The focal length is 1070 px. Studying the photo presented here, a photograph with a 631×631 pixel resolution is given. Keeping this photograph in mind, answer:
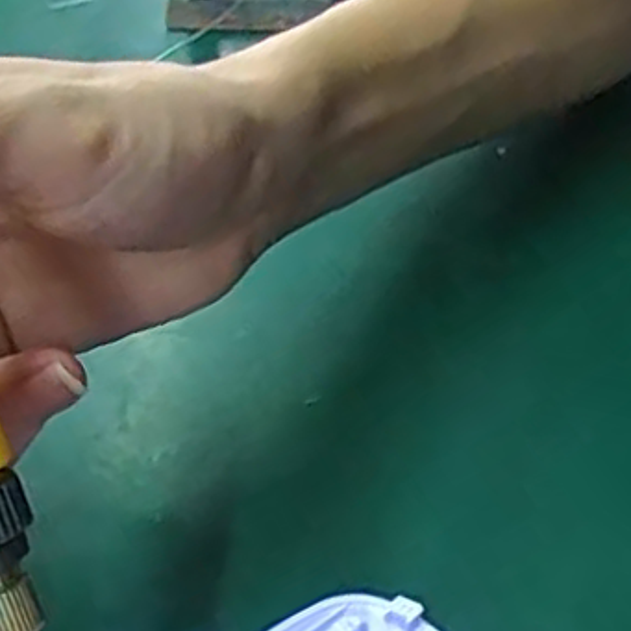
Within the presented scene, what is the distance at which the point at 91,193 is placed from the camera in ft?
0.626

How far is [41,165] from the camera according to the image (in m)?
0.181

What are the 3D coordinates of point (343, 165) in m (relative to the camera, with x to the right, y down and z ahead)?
(0.006, -0.039, 0.279)

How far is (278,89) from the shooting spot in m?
0.241

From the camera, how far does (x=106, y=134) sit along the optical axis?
0.191 meters

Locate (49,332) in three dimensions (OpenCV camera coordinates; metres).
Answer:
(-0.061, 0.004, 0.239)

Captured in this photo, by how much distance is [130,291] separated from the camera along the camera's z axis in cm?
24.5

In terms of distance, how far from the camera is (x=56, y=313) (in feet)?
0.780

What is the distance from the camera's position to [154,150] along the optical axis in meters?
0.200

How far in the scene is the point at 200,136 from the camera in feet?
0.697

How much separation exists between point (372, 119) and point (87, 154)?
0.112 meters

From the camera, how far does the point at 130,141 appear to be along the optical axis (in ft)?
0.640

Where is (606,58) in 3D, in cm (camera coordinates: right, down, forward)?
(9.7, -8.8, 38.1)
